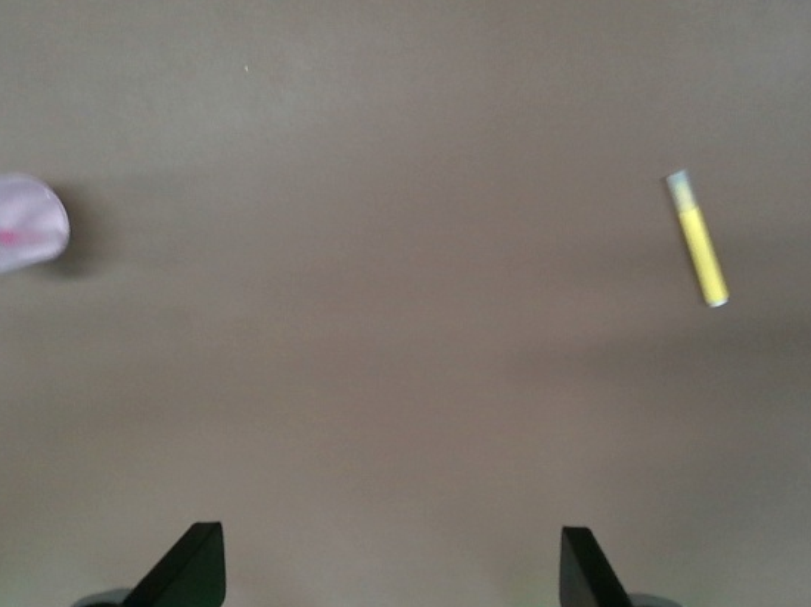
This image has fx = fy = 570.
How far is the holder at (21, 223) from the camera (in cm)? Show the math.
Actual size ≈ 9.0 cm
Edge pixels: (15, 174), (15, 268)
Apparent size = 268 − 174 = 94 px
Distance = focal length × actual size / apparent size = 570 × 9.0 / 94 = 54.6 cm
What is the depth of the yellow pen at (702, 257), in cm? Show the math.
Actual size ≈ 13.1 cm
Edge pixels: (676, 173), (718, 305)
Apparent size = √((718 − 676)² + (305 − 173)²) = 139 px
Distance = focal length × actual size / apparent size = 570 × 13.1 / 139 = 53.7 cm
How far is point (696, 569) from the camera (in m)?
0.641
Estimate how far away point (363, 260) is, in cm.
55.5
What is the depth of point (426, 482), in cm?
62.9
